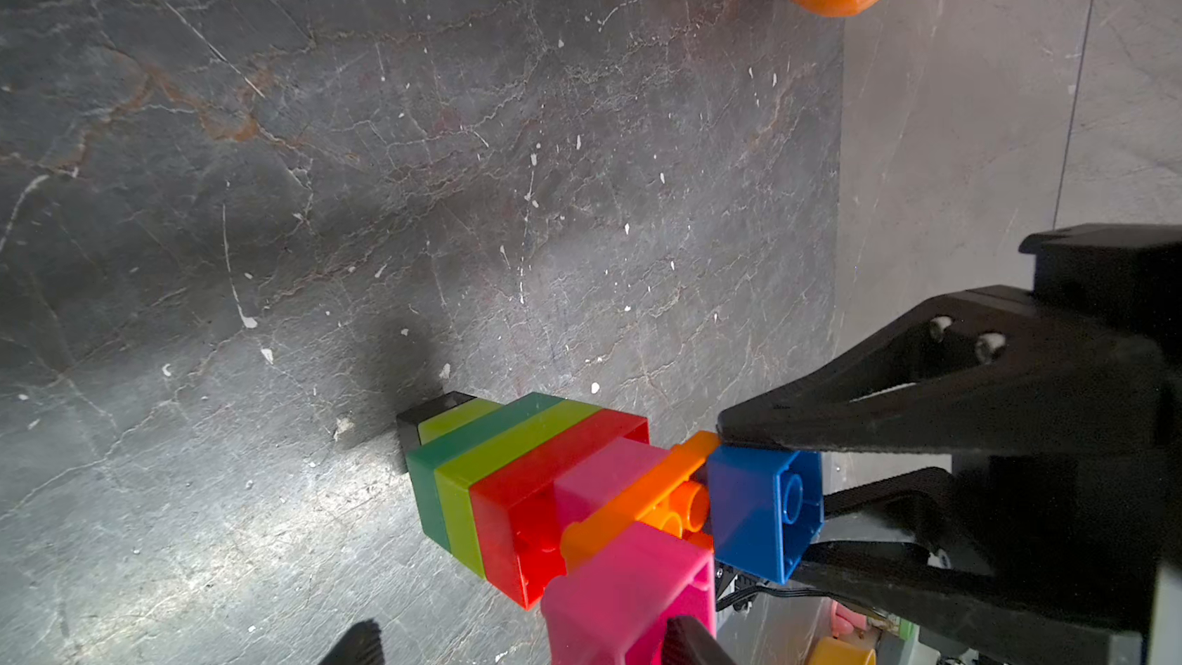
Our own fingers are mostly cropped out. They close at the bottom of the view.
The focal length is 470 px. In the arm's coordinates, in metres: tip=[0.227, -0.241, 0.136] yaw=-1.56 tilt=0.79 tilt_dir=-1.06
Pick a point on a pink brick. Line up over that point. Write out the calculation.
Pink brick: at (622, 660)
Spot straight below the gripper: (522, 653)
Error right in the picture ≈ 0.006 m
Error up in the picture ≈ 0.007 m
Picture right, in the arm's axes = (cos(yaw), sin(yaw)) = (cos(-1.56), sin(-1.56)) = (0.011, -1.000)
Picture up, in the arm's axes = (-sin(yaw), cos(yaw)) = (1.000, 0.011)
Move = error right · picture right + error up · picture up = 0.006 · (0.011, -1.000) + 0.007 · (1.000, 0.011) = (0.007, -0.006) m
New position = tip + move = (0.227, -0.241) + (0.007, -0.006) = (0.234, -0.247) m
Length of the move = √(0.007² + (-0.006)²) = 0.009 m
Lined up to begin with (within 0.02 m)? 0.009 < 0.02, so yes
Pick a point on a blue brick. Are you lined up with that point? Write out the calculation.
Blue brick: at (761, 514)
Spot straight below the gripper: (522, 653)
Error right in the picture ≈ 0.065 m
Error up in the picture ≈ 0.016 m
Picture right, in the arm's axes = (cos(yaw), sin(yaw)) = (cos(-1.56), sin(-1.56)) = (0.011, -1.000)
Picture up, in the arm's axes = (-sin(yaw), cos(yaw)) = (1.000, 0.011)
Move = error right · picture right + error up · picture up = 0.065 · (0.011, -1.000) + 0.016 · (1.000, 0.011) = (0.017, -0.065) m
New position = tip + move = (0.227, -0.241) + (0.017, -0.065) = (0.244, -0.306) m
Length of the move = √(0.017² + (-0.065)²) = 0.067 m
Lined up (within 0.02 m)? 0.067 ≥ 0.02, so no
